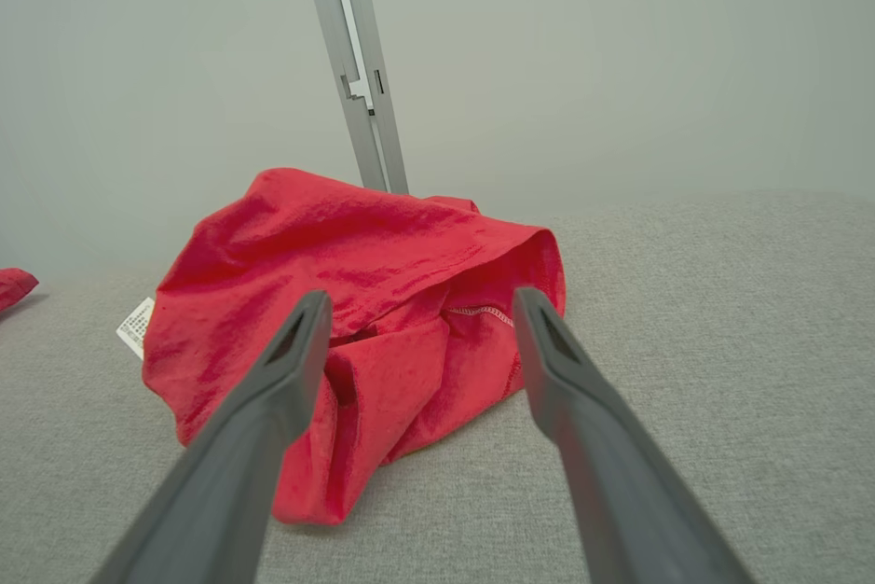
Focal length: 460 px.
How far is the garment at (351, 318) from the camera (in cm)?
25.7
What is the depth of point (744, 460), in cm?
21.2
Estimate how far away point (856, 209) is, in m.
0.389
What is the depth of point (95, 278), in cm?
56.1
